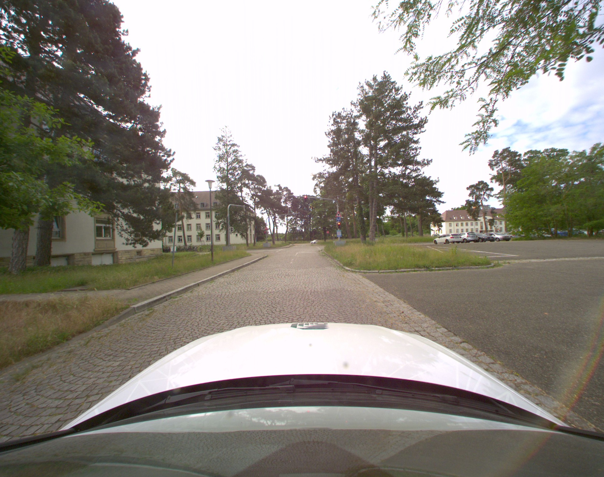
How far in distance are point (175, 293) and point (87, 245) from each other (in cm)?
1961

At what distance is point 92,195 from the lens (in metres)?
10.6

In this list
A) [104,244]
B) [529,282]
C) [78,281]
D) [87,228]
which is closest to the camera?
[529,282]

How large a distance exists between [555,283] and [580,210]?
34.4 metres

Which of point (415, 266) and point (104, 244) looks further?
point (104, 244)

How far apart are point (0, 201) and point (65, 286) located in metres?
4.76

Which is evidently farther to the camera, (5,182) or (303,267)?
(303,267)

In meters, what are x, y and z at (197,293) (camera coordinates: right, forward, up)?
(-3.47, 7.20, -1.76)

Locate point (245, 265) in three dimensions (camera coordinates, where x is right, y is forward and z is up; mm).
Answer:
(-4014, 14895, -1859)

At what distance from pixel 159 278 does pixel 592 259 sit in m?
19.3

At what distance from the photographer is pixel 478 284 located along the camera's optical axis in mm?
6403

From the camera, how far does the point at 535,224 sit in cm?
2729

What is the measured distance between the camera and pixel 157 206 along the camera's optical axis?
51.6 feet

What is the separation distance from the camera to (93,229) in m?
20.3

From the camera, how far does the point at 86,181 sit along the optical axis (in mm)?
9973

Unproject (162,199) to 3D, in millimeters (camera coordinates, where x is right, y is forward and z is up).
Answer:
(-9304, 14614, 2400)

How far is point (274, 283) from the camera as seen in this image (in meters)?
7.85

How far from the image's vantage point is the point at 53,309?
16.7ft

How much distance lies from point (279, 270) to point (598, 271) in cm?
1193

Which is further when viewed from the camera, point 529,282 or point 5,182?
point 529,282

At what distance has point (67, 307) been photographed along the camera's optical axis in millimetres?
5055

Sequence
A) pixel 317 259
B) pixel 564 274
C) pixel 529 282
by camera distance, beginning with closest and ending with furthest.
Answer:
pixel 529 282, pixel 564 274, pixel 317 259

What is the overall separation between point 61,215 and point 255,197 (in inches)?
1960
